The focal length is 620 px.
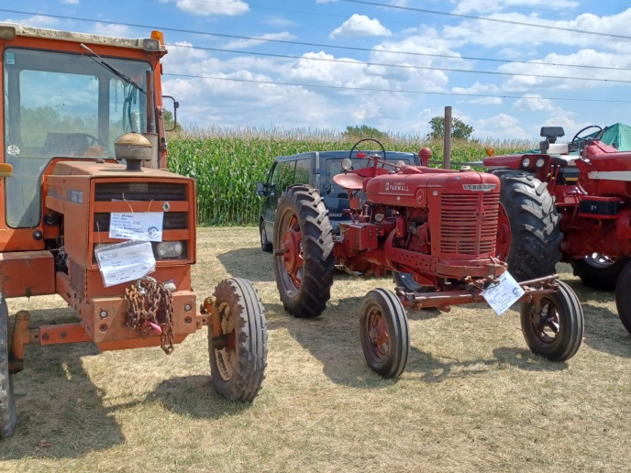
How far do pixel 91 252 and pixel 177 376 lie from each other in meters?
1.39

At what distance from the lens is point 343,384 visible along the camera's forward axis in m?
4.20

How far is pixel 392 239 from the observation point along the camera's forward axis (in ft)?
17.4

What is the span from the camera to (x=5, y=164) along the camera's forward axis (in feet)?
13.7

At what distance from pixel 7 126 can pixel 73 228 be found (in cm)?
129

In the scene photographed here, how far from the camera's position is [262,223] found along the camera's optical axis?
34.3ft

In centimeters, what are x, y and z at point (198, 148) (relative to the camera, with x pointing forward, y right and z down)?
(1627, -305, -231)

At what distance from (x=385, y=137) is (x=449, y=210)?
19.1 metres

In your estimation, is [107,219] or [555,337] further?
[555,337]

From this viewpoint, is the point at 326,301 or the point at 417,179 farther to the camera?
the point at 326,301

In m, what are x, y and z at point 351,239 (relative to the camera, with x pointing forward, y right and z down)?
(5.58, 0.32, 0.03)

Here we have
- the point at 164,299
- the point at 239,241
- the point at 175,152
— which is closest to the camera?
the point at 164,299

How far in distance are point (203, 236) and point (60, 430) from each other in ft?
27.8

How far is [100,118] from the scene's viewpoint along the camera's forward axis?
4.67 meters

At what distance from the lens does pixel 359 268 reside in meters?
5.98

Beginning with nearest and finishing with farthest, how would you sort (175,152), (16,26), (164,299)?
(164,299), (16,26), (175,152)

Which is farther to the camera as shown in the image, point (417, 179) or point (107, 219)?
point (417, 179)

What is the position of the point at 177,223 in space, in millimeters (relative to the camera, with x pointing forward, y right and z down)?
(3466, -768, -74)

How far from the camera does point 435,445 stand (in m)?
3.29

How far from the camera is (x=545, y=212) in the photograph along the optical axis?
5501 mm

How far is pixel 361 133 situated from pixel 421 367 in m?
20.2

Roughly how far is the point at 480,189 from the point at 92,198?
8.91 ft

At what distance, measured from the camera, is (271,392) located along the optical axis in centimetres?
401
